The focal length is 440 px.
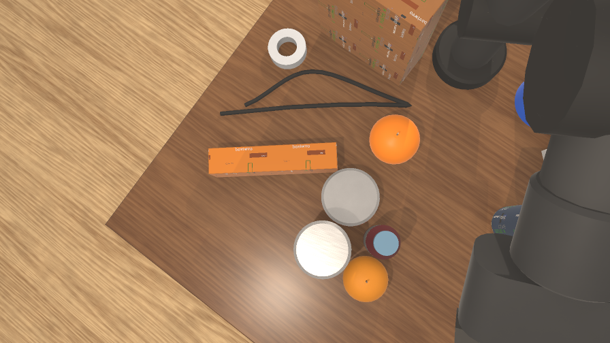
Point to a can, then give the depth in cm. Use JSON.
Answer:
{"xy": [350, 197], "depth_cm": 63.4}

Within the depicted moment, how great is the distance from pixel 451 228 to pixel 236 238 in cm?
32.4

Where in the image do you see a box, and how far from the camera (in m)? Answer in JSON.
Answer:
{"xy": [273, 160], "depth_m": 0.639}

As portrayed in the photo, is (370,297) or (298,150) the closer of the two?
(370,297)

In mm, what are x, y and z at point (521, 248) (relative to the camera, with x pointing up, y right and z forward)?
(-48, 135, 272)

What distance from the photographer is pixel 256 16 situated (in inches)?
61.85

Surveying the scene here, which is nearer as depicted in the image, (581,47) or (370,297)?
(581,47)

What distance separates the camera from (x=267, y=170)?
0.638 metres

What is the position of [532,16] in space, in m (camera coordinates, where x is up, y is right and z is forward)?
(0.172, 0.253, 0.487)

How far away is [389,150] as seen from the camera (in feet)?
2.012

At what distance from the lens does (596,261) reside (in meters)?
0.240

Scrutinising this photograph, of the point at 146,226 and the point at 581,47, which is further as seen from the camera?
the point at 146,226

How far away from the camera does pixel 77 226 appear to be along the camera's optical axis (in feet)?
5.019

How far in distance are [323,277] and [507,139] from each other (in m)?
0.352

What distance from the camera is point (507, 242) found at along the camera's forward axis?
30.6cm

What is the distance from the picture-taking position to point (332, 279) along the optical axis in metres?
0.656

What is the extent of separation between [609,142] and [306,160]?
44.1 cm

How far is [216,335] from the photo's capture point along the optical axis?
4.735 feet

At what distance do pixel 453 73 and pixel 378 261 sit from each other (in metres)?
0.295
